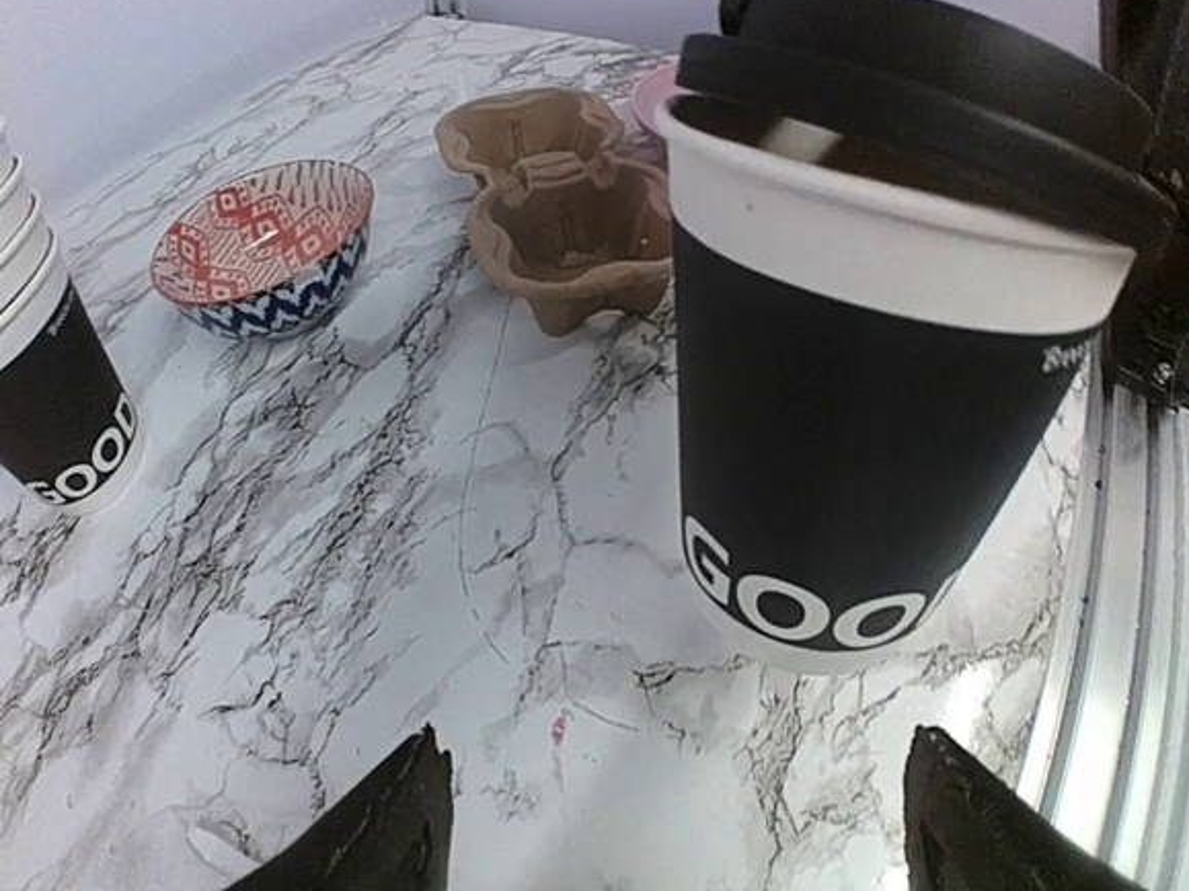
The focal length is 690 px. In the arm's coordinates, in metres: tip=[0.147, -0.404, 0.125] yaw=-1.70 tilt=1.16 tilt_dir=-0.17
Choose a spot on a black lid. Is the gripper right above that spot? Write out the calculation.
Black lid: pixel (937, 81)
Where the gripper would land: (652, 848)
Offset right in the image ≈ 0.027 m
Offset up in the image ≈ 0.055 m
Image right, in the arm's axes = (cos(yaw), sin(yaw)) = (cos(-1.70), sin(-1.70)) = (-0.129, -0.992)
Image up, in the arm's axes = (-sin(yaw), cos(yaw)) = (0.992, -0.129)
Move = offset right × image right + offset up × image up = 0.027 × (-0.129, -0.992) + 0.055 × (0.992, -0.129) = (0.051, -0.034) m
New position = tip + move = (0.147, -0.404) + (0.051, -0.034) = (0.198, -0.438) m
Distance to move = √(0.051² + (-0.034)²) = 0.061 m
Lined up (within 0.02 m)? 0.061 ≥ 0.02, so no
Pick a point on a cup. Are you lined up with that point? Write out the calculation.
Cup: pixel (70, 438)
Where the gripper would land: (652, 848)
Offset right in the image ≈ -0.239 m
Offset up in the image ≈ 0.111 m
Image right, in the arm's axes = (cos(yaw), sin(yaw)) = (cos(-1.70), sin(-1.70)) = (-0.129, -0.992)
Image up, in the arm's axes = (-sin(yaw), cos(yaw)) = (0.992, -0.129)
Move = offset right × image right + offset up × image up = -0.239 × (-0.129, -0.992) + 0.111 × (0.992, -0.129) = (0.141, 0.223) m
New position = tip + move = (0.147, -0.404) + (0.141, 0.223) = (0.288, -0.181) m
Distance to move = √(0.141² + 0.223²) = 0.264 m
Lined up (within 0.02 m)? 0.264 ≥ 0.02, so no
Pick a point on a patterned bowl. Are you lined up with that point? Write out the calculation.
Patterned bowl: pixel (257, 263)
Where the gripper would land: (652, 848)
Offset right in the image ≈ -0.218 m
Offset up in the image ≈ 0.257 m
Image right, in the arm's axes = (cos(yaw), sin(yaw)) = (cos(-1.70), sin(-1.70)) = (-0.129, -0.992)
Image up, in the arm's axes = (-sin(yaw), cos(yaw)) = (0.992, -0.129)
Move = offset right × image right + offset up × image up = -0.218 × (-0.129, -0.992) + 0.257 × (0.992, -0.129) = (0.283, 0.183) m
New position = tip + move = (0.147, -0.404) + (0.283, 0.183) = (0.430, -0.221) m
Distance to move = √(0.283² + 0.183²) = 0.337 m
Lined up (within 0.02 m)? 0.337 ≥ 0.02, so no
